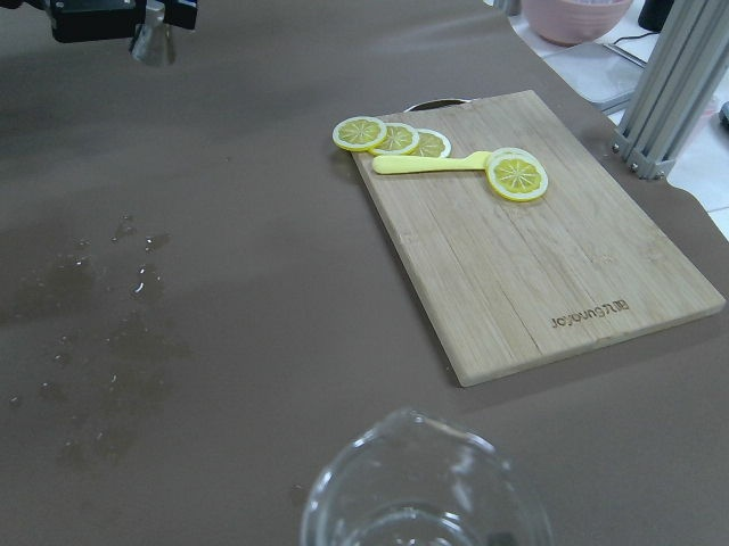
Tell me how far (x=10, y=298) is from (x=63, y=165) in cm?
18.1

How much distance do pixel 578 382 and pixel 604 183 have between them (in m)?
0.231

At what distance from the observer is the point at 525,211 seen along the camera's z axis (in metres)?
0.507

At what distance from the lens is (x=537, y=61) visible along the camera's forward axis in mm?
725

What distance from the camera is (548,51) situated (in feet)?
2.960

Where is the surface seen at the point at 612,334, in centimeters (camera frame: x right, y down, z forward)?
(19.5, 5.1, 41.7)

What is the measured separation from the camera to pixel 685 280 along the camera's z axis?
45.5 cm

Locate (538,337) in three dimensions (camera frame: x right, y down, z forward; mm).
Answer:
(136, 52, 416)

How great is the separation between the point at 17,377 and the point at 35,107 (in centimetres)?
38.8

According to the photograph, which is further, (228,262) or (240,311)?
(228,262)

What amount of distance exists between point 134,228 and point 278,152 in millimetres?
174

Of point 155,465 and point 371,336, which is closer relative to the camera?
point 155,465

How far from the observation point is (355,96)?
0.667m

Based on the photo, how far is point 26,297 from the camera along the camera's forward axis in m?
0.456

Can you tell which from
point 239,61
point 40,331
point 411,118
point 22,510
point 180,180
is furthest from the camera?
point 239,61

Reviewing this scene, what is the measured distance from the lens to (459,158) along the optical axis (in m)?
0.557

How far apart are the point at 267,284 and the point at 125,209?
0.589ft

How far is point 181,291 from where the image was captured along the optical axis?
0.463 meters

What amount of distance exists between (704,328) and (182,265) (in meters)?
0.456

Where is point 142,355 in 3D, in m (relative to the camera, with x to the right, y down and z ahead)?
(-0.178, 0.067, 0.422)

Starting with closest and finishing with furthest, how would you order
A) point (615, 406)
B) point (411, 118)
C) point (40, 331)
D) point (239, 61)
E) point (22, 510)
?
point (22, 510)
point (615, 406)
point (40, 331)
point (411, 118)
point (239, 61)

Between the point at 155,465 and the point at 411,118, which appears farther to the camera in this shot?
the point at 411,118

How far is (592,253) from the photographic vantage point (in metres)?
0.474
